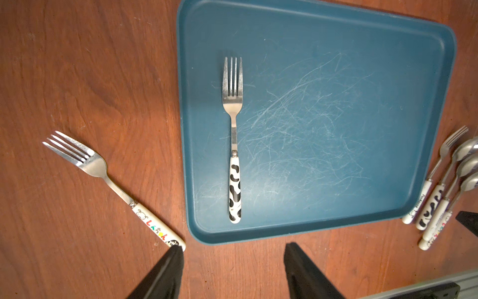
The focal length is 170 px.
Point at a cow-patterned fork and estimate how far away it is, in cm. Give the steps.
Pixel: (233, 85)
Endpoints: (232, 58), (232, 222)
Apparent span = 222 - 58 = 164 px
True span ≈ 18.2 cm
Distance from the camera = focal length · true span / apparent span = 170 · 18.2 / 164 = 18.9 cm
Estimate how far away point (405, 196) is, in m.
0.285
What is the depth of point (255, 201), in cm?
22.4
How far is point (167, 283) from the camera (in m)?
0.069
